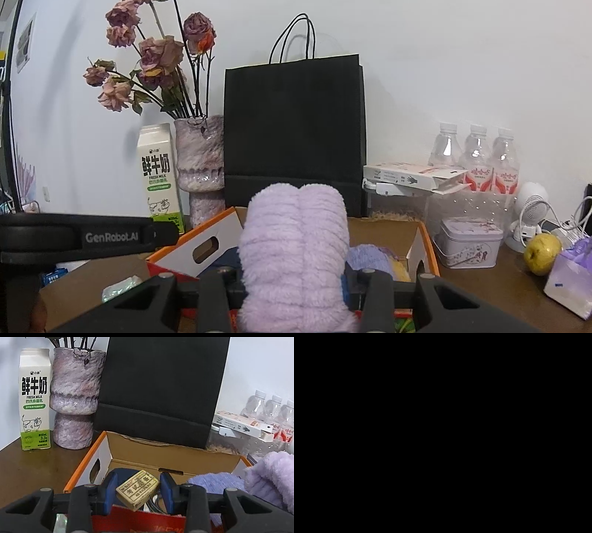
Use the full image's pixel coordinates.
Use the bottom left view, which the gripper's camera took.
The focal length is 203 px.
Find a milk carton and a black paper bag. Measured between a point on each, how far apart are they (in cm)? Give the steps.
Milk carton: at (35, 400), depth ≈ 39.9 cm
Black paper bag: at (162, 387), depth ≈ 41.3 cm
Offset in the image plane ≈ 27.6 cm
Depth offset = 41.3 - 39.9 = 1.4 cm
Total distance = √(offset in the image plane² + depth offset²) = √(27.6² + 1.4²) = 27.6 cm
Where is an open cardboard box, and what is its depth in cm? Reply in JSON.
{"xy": [176, 455], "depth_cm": 43.9}
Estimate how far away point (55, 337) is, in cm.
38.3
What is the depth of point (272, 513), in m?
0.063
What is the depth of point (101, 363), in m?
0.430
